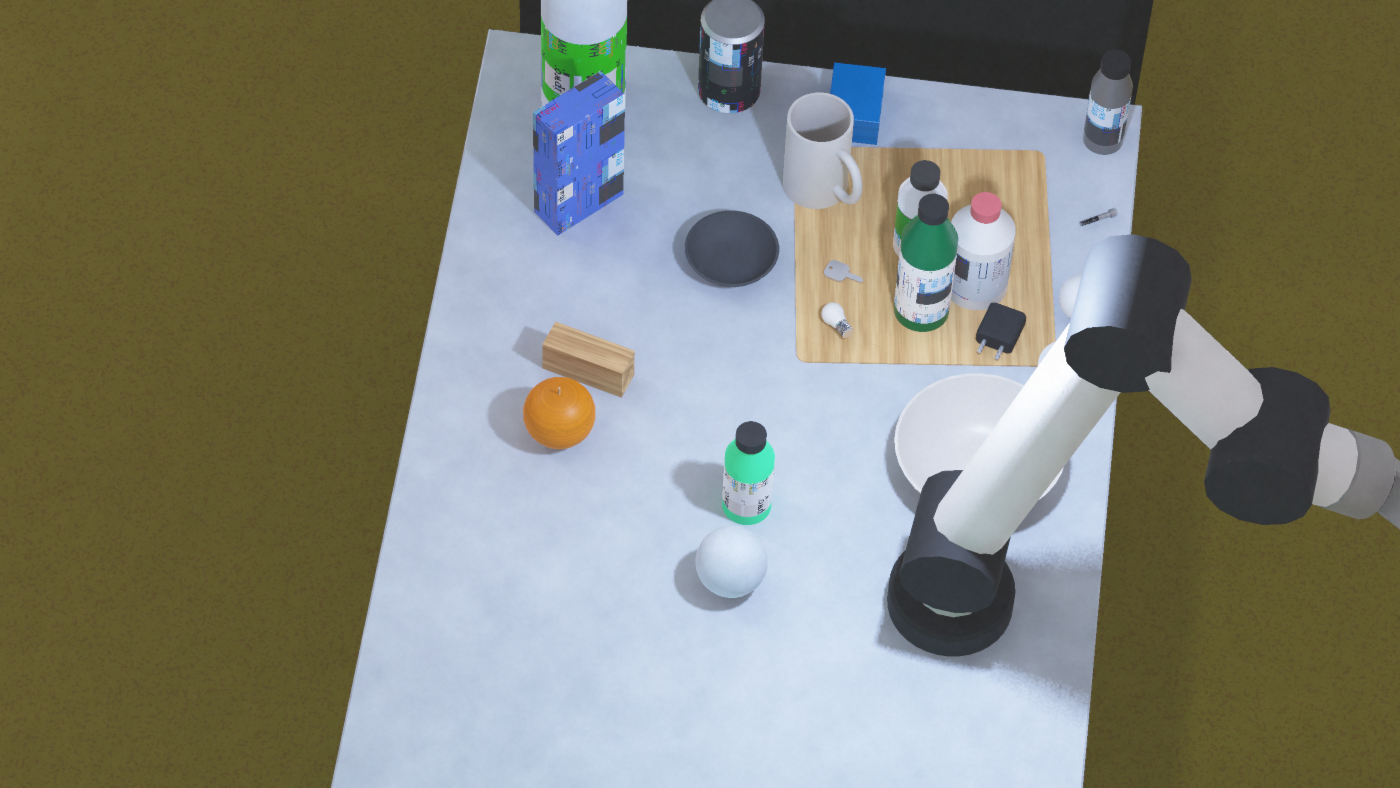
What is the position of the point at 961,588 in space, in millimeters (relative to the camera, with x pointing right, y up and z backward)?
(246, -183, -3840)

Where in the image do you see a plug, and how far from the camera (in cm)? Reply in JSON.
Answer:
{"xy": [1000, 328], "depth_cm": 412.2}

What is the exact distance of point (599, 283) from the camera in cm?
417.2

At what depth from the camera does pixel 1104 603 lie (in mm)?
4735

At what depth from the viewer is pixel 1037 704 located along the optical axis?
3900mm

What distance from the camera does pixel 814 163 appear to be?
4169 mm

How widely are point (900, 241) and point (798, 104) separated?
0.17 meters

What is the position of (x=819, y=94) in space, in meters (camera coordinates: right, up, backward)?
(0.122, 0.306, -4.179)

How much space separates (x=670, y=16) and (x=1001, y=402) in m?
0.85

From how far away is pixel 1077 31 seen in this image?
4.64 meters

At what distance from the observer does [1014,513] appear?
375.2 centimetres

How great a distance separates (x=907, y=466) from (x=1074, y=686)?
278mm

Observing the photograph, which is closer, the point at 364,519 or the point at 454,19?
the point at 364,519

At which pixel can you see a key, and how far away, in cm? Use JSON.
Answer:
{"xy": [840, 272], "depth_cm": 418.1}

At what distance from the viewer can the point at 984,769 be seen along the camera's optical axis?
3.86 metres

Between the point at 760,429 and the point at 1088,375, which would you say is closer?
the point at 1088,375

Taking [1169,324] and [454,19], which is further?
[454,19]

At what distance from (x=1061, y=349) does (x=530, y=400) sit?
2.178ft

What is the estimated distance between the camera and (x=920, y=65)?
472.5 centimetres
